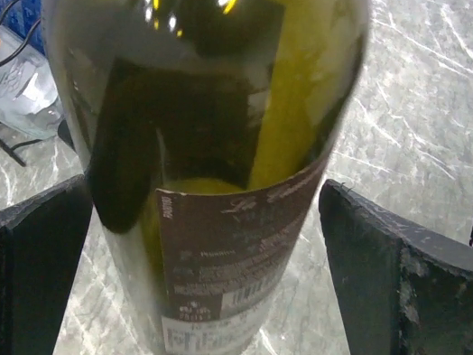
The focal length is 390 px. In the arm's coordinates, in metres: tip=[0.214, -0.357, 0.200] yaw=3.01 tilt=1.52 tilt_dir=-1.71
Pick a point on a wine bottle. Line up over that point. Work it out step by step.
Wine bottle: at (206, 12)
Where the gripper would land: (216, 306)
Gap right in the image ≈ 0.005 m (measured in the arm's xy plane; from this camera angle, the point appears left of the landing spot)
Gap up in the image ≈ -0.014 m (measured in the arm's xy plane; from this camera angle, the point appears above the landing spot)
Image right, in the arm's axes = (cos(yaw), sin(yaw)) = (cos(3.01), sin(3.01)) = (-0.991, 0.131)
Image up, in the arm's axes = (-sin(yaw), cos(yaw)) = (-0.131, -0.991)
Move = gap right × image right + gap up × image up = 0.005 × (-0.991, 0.131) + (-0.014) × (-0.131, -0.991) = (-0.003, 0.015) m
New position = tip + move = (0.214, -0.357) + (-0.003, 0.015) = (0.211, -0.342) m
Distance to move = √((-0.003)² + 0.015²) = 0.015 m
Lined up before the move (within 0.02 m)? 0.015 < 0.02, so yes
